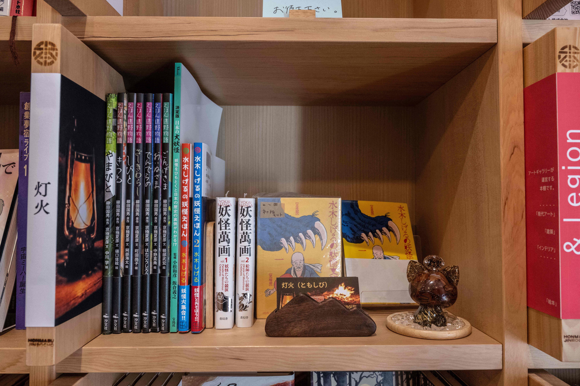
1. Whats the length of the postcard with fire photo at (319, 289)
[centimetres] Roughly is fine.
9 centimetres
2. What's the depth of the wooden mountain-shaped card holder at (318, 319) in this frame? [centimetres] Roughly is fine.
42 centimetres
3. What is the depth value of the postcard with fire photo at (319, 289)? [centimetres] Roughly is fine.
44 centimetres
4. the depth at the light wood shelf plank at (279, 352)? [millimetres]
395 millimetres
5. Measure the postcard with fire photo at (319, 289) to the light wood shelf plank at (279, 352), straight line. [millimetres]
83 millimetres
